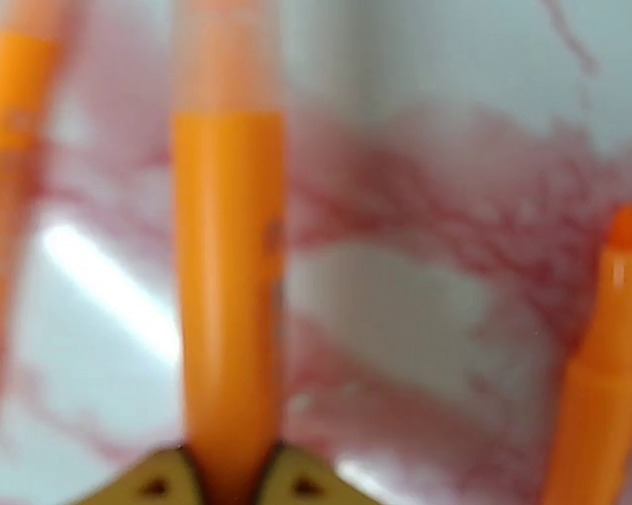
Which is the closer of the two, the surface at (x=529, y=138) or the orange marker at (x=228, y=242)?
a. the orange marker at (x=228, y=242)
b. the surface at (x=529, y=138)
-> a.
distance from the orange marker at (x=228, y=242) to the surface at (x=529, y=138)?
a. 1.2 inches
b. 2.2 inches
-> b.
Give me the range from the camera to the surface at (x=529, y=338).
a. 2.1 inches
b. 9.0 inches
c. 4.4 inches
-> c.
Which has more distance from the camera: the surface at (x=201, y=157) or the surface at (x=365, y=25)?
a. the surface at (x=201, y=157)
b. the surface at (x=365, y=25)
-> b.
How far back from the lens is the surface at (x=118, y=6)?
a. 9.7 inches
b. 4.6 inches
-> b.
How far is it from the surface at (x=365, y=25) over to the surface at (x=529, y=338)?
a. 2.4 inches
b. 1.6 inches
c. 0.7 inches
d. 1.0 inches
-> a.
